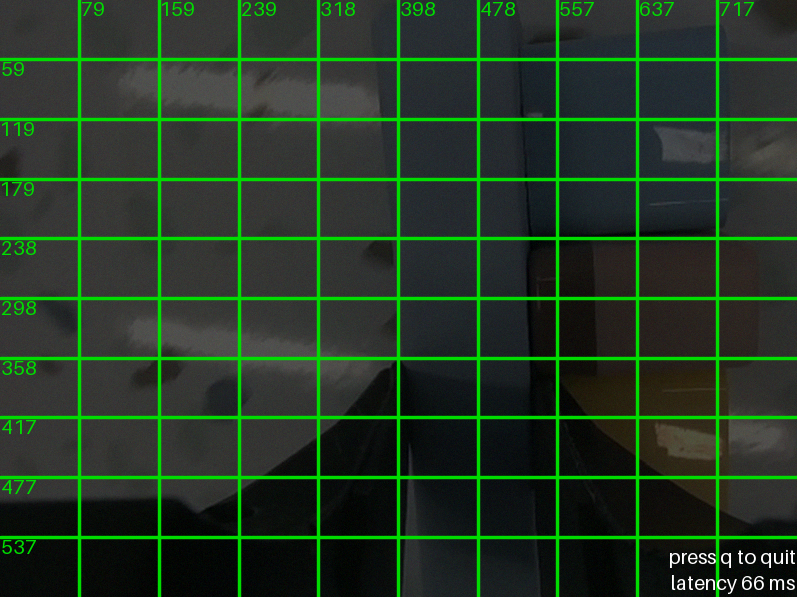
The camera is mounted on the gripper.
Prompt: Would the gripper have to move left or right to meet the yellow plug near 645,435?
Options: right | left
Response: right

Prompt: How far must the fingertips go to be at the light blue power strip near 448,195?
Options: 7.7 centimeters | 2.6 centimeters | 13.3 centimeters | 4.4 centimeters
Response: 4.4 centimeters

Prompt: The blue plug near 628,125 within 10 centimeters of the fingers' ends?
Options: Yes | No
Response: Yes

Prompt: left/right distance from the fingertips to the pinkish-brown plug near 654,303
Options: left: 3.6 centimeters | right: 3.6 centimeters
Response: right: 3.6 centimeters

